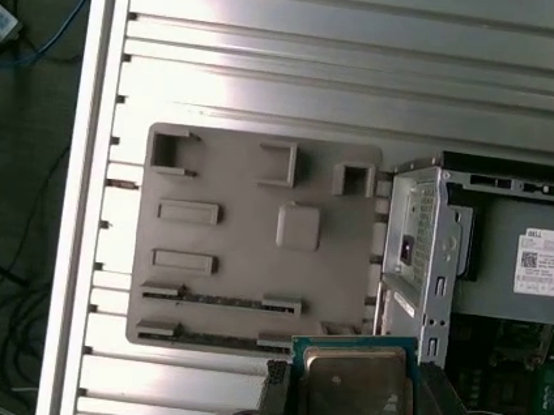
how far apart the point at (354, 183) and the ribbed table located at (425, 22)
Measure in centimetres. 17.3 centimetres
How far from the camera would you say the cpu located at (352, 401) is? Measure in centimetres. 15.3 centimetres
From the camera, how far is the point at (354, 183)? Measure in centimetres. 46.7 centimetres
The point at (52, 35) vs the point at (167, 73), which is nearer the lens? the point at (167, 73)
From the camera's point of view, is the point at (430, 321) or the point at (488, 11) farther away? the point at (488, 11)
